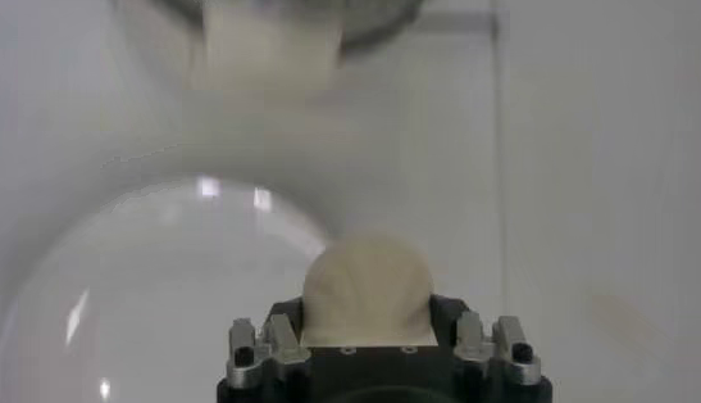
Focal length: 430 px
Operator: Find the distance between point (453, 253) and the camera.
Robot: 531 mm.
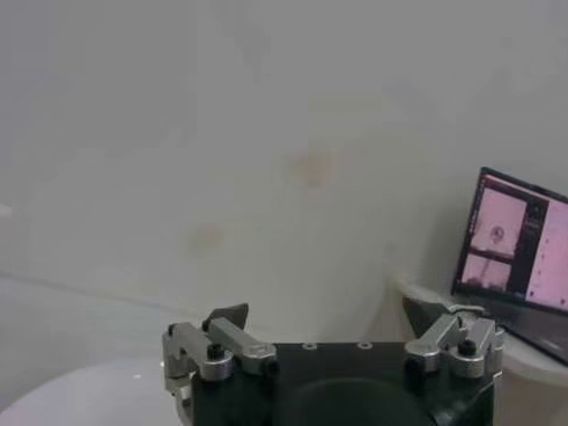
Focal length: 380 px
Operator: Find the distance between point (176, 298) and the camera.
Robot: 715 mm.
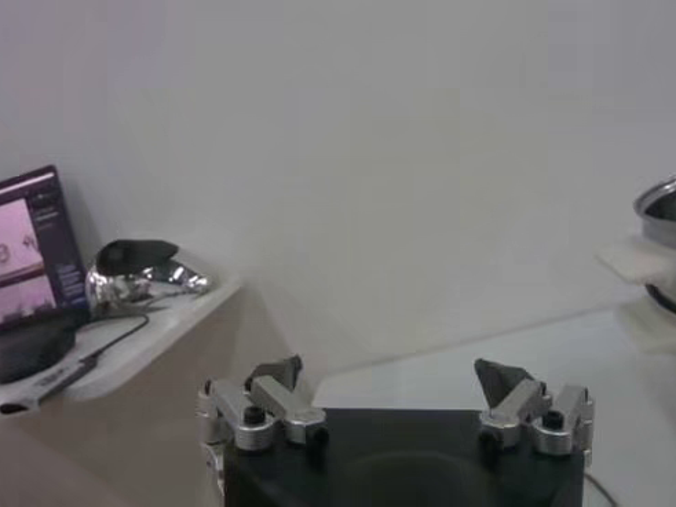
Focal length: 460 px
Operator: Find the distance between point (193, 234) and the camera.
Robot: 763 mm.
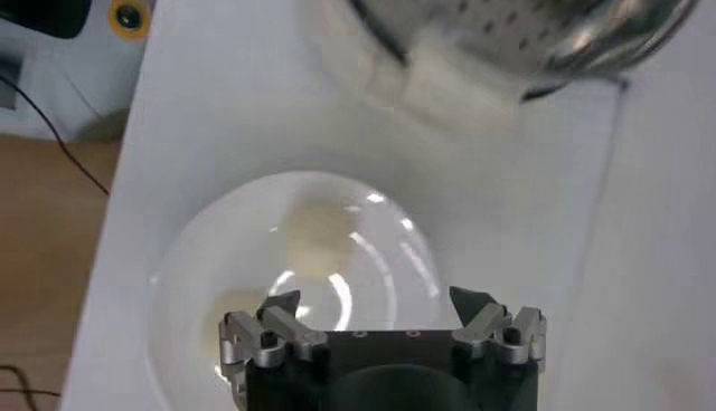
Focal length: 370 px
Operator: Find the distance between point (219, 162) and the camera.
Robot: 373 mm.
